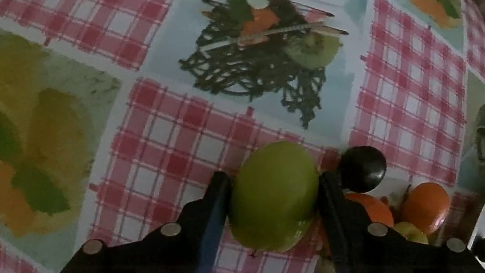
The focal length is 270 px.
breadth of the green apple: 3cm
